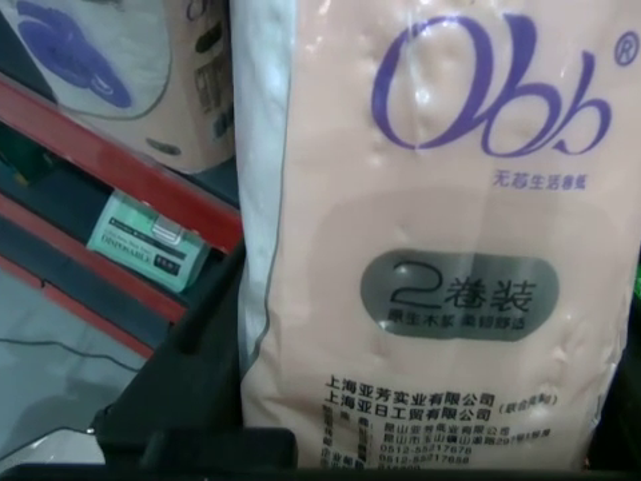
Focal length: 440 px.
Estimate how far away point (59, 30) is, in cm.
25.8
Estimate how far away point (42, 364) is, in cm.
106.1
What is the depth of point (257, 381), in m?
0.079
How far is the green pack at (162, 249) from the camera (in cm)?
68.9
